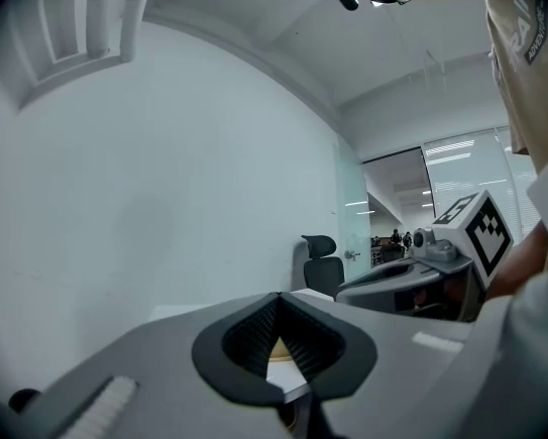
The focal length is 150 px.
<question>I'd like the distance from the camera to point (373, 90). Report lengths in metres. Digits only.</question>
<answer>1.68</answer>
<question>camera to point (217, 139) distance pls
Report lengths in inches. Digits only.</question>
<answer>30</answer>
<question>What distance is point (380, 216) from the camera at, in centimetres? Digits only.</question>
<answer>458</answer>
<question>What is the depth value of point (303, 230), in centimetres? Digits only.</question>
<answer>111</answer>
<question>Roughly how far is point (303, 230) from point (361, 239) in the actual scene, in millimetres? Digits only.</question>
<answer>1023</answer>
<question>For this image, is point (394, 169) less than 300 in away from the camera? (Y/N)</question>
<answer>Y</answer>
